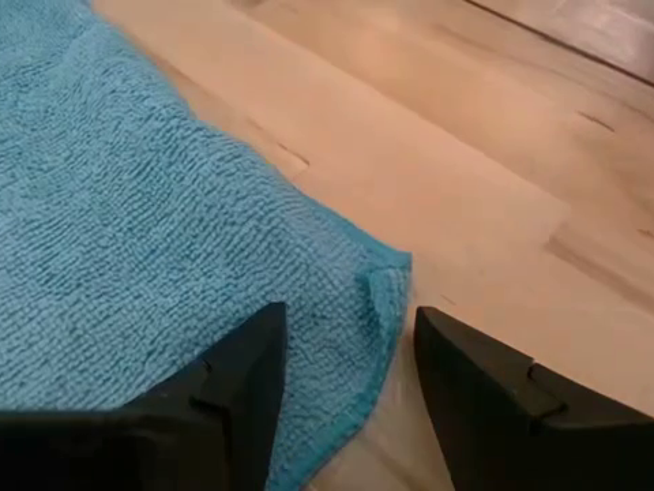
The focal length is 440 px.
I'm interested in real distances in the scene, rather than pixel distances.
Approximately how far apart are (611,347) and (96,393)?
12.7 cm

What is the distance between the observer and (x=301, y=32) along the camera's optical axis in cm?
16.9

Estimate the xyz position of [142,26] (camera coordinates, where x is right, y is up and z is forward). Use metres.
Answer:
(-0.069, 0.082, 0.163)

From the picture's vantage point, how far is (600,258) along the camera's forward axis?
12.6 cm

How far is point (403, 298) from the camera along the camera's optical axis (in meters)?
0.113

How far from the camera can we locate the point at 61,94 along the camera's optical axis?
0.149m

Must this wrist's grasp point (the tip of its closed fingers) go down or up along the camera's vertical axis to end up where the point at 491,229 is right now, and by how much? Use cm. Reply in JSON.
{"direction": "up", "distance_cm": 2.3}

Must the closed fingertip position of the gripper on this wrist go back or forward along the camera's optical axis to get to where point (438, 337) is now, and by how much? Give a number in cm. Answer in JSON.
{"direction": "back", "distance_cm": 2.0}

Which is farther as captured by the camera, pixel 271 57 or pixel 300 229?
pixel 271 57

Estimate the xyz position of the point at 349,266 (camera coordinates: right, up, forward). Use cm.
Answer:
(0.6, -0.6, 11.6)

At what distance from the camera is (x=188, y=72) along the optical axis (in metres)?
0.152

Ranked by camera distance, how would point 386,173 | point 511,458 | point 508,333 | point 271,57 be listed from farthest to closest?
point 271,57 > point 386,173 > point 508,333 > point 511,458

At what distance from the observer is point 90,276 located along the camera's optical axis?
11.8cm

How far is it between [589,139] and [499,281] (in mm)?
69

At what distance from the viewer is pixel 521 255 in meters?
0.124

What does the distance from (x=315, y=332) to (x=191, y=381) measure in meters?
0.045

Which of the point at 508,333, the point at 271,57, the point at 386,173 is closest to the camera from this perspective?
the point at 508,333

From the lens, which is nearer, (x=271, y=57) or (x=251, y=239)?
(x=251, y=239)

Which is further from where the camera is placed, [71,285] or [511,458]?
[71,285]

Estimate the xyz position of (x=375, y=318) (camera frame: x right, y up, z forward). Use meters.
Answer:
(0.012, -0.018, 0.111)

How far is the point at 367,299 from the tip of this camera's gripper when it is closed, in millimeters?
7

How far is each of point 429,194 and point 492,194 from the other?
0.76 inches

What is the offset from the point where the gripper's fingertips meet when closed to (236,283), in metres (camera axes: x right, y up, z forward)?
(-0.030, 0.009, 0.005)

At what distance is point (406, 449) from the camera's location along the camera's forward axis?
0.096m

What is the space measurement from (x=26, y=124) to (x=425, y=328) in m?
0.144

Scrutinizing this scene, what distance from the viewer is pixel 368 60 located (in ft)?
0.536

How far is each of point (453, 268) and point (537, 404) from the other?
6.0 cm
